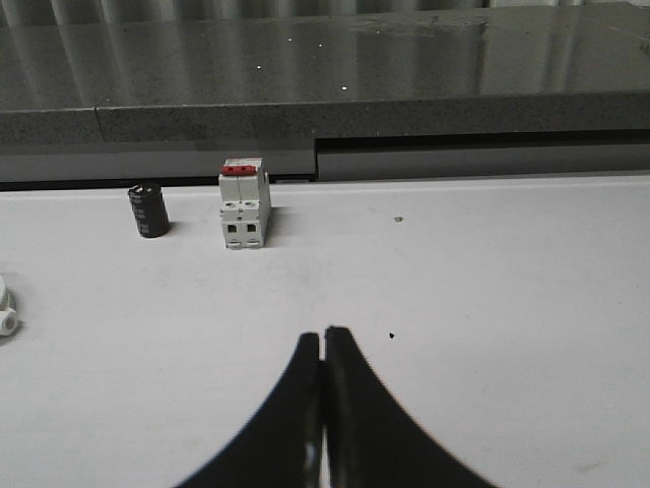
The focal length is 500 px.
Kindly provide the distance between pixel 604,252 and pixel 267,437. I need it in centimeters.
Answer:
43.5
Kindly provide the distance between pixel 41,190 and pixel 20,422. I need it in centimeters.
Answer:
37.2
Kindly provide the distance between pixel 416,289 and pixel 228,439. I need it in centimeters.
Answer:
18.4
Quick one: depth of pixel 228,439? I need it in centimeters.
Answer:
28.9
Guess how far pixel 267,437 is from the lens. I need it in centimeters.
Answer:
7.2
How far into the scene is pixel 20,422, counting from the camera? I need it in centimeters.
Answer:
30.7
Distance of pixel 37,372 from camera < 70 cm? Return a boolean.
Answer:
true
